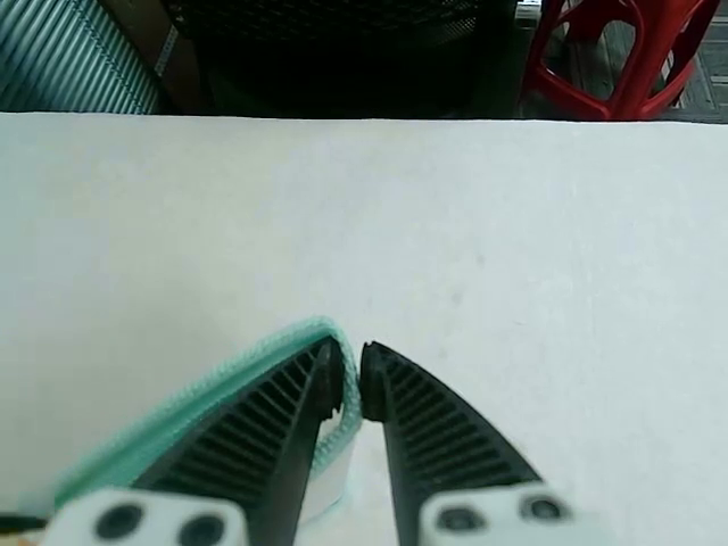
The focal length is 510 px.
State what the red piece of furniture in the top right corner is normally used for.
It looks like a plastic stool or chair, which is normally used for sitting on.
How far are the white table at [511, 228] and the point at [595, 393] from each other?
Roughly 12.4 centimeters in a straight line.
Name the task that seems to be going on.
Handling a folded teal cloth
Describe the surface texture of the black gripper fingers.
The black fingers have a row of parallel ridges across them.
